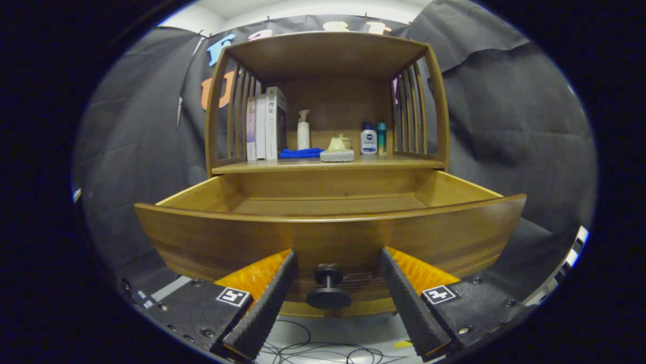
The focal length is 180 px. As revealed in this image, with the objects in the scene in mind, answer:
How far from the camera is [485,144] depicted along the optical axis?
1.678 ft

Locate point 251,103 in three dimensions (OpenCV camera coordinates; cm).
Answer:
(-23.8, -28.9, 49.2)

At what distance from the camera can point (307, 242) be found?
14.0 centimetres

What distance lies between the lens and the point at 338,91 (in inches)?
24.44

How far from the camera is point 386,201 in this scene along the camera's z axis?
1.450 ft

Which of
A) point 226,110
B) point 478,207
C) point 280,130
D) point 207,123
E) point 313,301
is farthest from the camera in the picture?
point 226,110

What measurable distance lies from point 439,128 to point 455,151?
0.61 m

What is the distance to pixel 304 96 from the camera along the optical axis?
2.063 ft

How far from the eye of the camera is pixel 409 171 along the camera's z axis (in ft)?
1.44

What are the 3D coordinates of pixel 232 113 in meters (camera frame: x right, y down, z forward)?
(-0.264, -0.221, 0.420)

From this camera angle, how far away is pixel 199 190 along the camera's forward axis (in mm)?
269

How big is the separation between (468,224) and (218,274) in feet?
0.98

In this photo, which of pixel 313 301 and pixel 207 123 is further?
pixel 207 123

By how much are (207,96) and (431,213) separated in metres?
1.31

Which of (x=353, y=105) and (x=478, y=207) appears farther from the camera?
(x=353, y=105)

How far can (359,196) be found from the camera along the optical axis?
1.530ft

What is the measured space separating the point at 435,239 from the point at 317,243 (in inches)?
4.47

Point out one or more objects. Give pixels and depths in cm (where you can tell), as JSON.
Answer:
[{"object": "drawer knob", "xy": [328, 289]}, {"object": "teal bottle", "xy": [381, 138], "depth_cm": 63.5}, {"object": "folded blue cloth", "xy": [300, 153], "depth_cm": 53.9}, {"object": "white pump bottle", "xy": [303, 130], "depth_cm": 61.6}]
